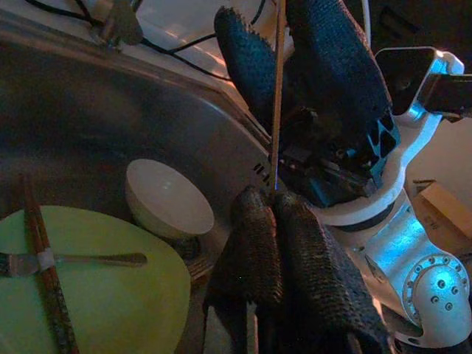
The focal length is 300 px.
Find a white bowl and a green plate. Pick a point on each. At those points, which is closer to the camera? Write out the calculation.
White bowl: pixel (169, 206), depth ≈ 44.0 cm
Green plate: pixel (127, 310), depth ≈ 30.9 cm
Compare the depths: 30.9 < 44.0
Answer: green plate
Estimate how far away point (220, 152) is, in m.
0.547
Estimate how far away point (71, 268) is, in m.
0.309
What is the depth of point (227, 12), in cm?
12.7
